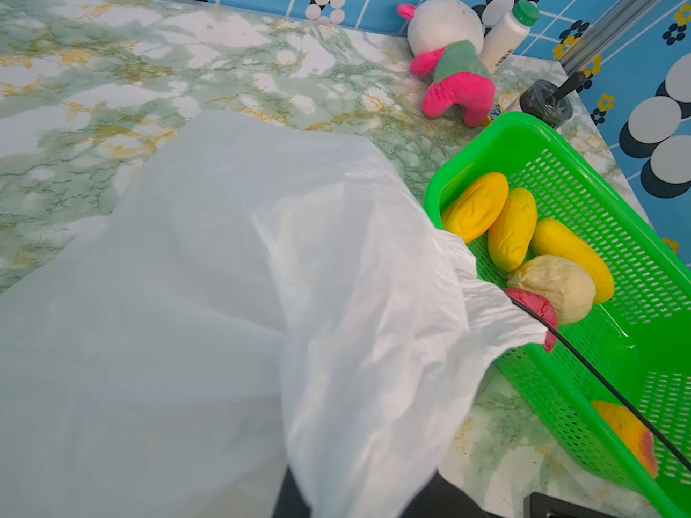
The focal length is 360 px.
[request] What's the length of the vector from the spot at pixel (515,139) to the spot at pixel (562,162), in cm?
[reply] 6.5 cm
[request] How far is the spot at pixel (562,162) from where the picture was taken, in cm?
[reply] 46.3 cm
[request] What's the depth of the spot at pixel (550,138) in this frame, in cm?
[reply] 45.3 cm
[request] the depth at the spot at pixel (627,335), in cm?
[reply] 51.6 cm
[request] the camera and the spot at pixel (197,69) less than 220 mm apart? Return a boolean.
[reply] false
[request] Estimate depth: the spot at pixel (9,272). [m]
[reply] 0.271 m
